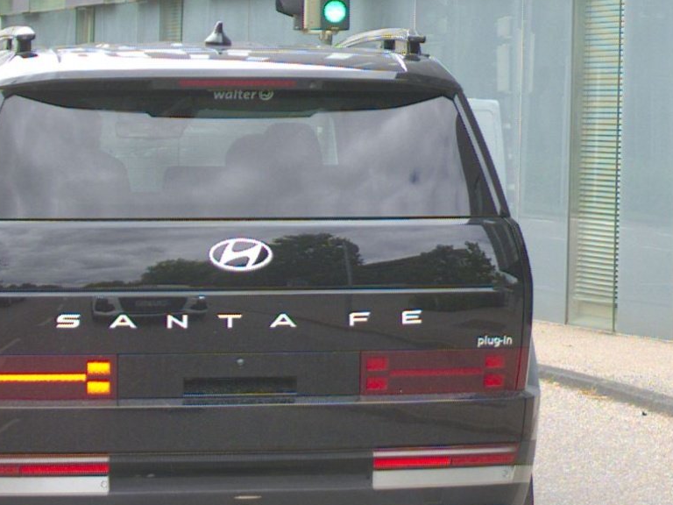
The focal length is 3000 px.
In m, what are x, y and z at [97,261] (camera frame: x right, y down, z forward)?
(-0.60, 0.02, 7.65)

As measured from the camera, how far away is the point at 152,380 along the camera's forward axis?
7.58 m

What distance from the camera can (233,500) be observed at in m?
7.81

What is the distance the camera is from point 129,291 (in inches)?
300

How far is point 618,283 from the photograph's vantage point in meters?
22.6

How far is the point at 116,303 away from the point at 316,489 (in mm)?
720

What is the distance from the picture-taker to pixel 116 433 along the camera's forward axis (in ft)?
25.0

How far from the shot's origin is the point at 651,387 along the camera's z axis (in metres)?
16.7

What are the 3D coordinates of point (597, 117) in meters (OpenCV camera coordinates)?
(2.00, -1.03, 22.92)

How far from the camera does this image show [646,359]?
19.0m

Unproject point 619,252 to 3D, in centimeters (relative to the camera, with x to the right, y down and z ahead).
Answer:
(213, 0, 2260)

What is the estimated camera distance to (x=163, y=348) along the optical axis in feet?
25.2

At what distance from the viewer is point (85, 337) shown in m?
7.55
